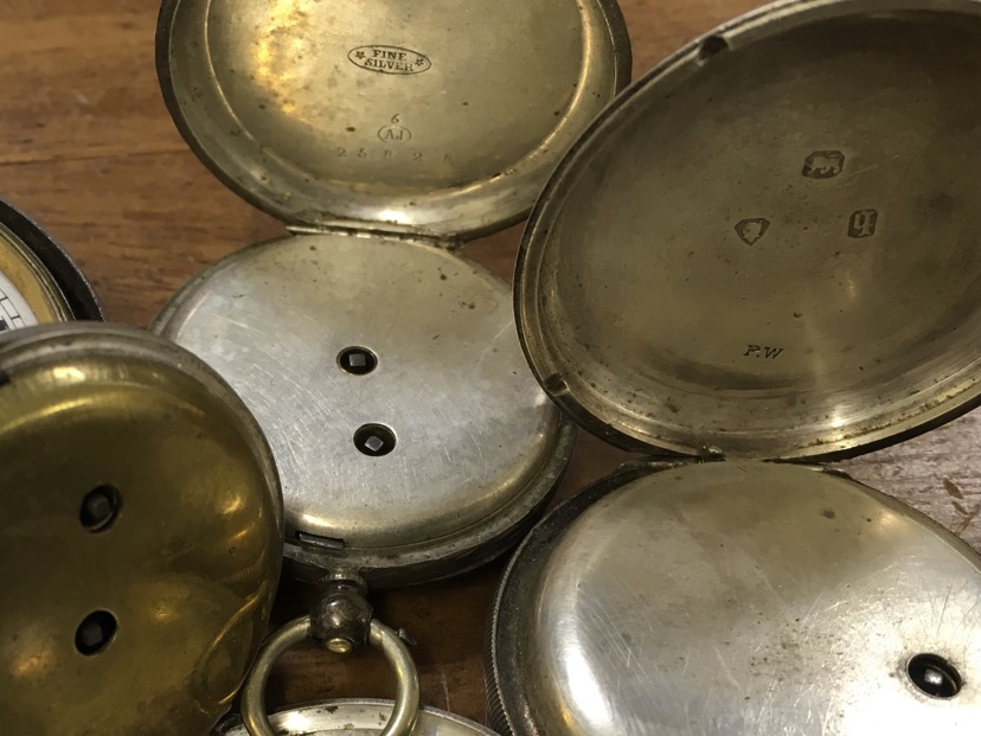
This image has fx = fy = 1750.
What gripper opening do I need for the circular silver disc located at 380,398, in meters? I'd estimate 0.033 meters.
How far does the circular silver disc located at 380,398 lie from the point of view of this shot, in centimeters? Estimated at 14.6 centimeters.
